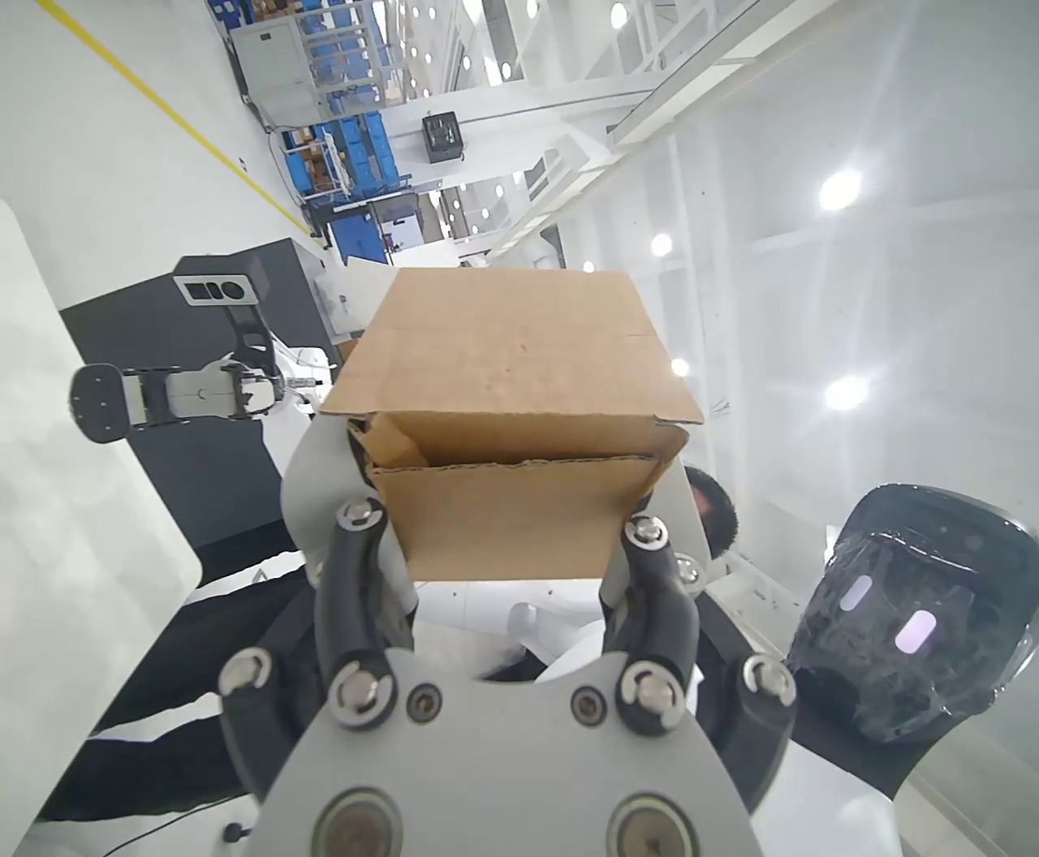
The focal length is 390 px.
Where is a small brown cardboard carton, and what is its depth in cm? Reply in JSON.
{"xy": [514, 409], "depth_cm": 8.3}
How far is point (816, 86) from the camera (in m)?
3.668
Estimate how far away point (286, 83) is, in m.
4.150
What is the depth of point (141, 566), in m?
0.495
